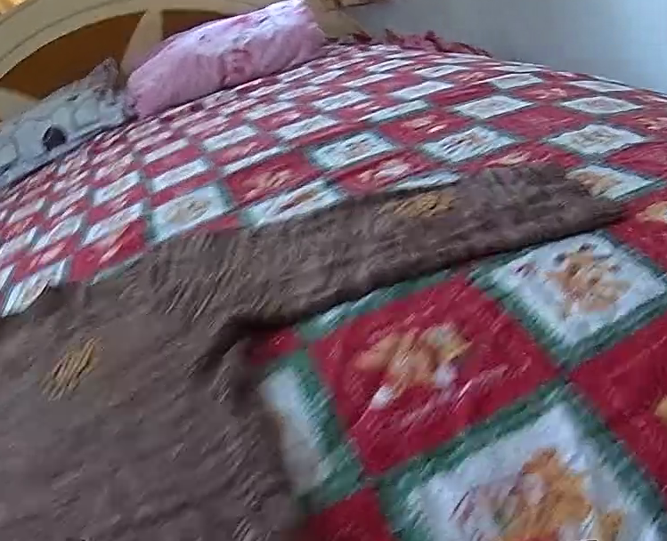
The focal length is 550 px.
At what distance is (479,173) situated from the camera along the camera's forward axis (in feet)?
1.477

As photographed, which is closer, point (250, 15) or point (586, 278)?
point (586, 278)

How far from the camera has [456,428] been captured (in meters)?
0.218

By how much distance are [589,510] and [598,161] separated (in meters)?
0.345

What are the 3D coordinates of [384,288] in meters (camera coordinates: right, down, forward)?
(0.030, 0.010, 0.322)

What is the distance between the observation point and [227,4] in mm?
1684

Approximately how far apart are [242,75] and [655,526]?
1438mm

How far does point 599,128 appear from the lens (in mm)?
512

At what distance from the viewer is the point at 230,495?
0.685 feet

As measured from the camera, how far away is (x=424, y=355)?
0.864 feet

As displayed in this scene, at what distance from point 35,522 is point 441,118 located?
59.8 cm

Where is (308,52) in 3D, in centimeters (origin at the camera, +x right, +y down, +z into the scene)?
(-6.5, -60.4, 142.6)

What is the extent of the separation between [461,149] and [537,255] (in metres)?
0.254

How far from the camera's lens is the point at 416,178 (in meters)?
0.492

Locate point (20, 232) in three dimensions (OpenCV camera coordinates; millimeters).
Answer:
(-524, -87, 821)

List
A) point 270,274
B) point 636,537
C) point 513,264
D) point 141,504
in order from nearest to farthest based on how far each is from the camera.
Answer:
point 636,537, point 141,504, point 513,264, point 270,274

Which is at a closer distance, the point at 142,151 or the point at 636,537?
the point at 636,537

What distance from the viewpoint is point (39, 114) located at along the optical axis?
1443 mm

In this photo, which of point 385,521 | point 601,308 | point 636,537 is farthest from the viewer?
point 601,308

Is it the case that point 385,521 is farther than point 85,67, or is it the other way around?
point 85,67

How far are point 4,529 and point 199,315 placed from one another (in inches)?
7.07

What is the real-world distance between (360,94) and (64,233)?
0.508 metres

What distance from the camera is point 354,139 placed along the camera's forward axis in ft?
2.154
